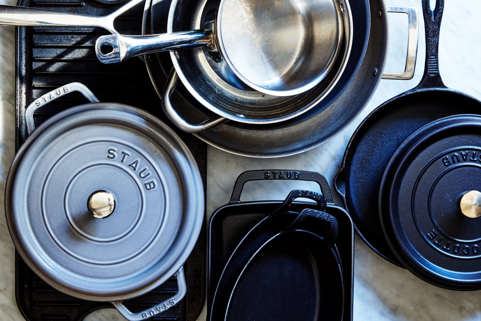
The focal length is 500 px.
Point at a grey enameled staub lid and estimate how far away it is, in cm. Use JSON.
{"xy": [105, 202], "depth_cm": 61.6}
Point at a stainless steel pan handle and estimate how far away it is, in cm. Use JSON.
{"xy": [148, 44], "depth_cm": 58.5}
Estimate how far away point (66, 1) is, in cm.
70.4
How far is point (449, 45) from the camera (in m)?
0.772
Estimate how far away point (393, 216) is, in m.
0.677
